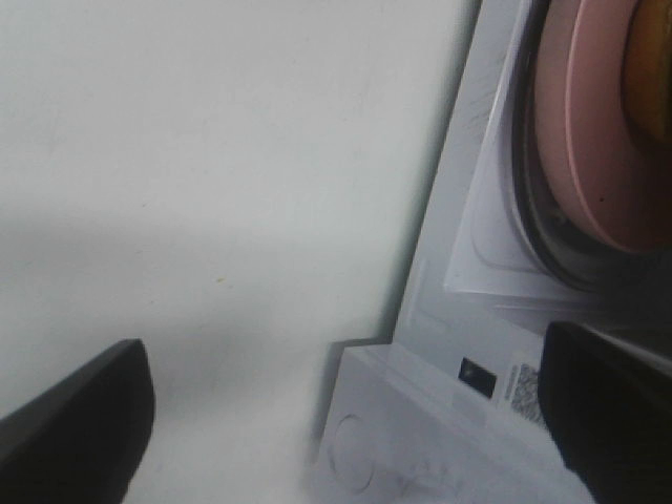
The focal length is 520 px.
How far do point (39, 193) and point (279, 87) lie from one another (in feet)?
0.37

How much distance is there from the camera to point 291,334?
296 mm

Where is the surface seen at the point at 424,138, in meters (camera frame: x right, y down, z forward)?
(0.052, -0.056, 0.308)

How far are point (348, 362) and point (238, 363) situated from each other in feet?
0.19

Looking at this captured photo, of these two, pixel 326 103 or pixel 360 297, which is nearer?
pixel 326 103

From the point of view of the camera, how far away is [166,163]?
232 millimetres

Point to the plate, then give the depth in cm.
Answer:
(597, 138), 32.0 cm

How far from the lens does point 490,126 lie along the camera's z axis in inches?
10.65

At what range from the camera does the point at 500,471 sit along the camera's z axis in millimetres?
201

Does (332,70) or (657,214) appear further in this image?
(657,214)

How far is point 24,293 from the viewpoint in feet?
0.70

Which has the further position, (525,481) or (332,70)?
(332,70)

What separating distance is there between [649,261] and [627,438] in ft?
1.16

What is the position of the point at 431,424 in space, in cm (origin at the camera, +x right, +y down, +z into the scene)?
(4.1, 8.4, 23.1)

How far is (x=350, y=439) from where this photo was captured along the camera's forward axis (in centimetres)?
27.0

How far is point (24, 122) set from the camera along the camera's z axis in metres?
0.20

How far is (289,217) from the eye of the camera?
0.28 meters

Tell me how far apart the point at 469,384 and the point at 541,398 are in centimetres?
14.5
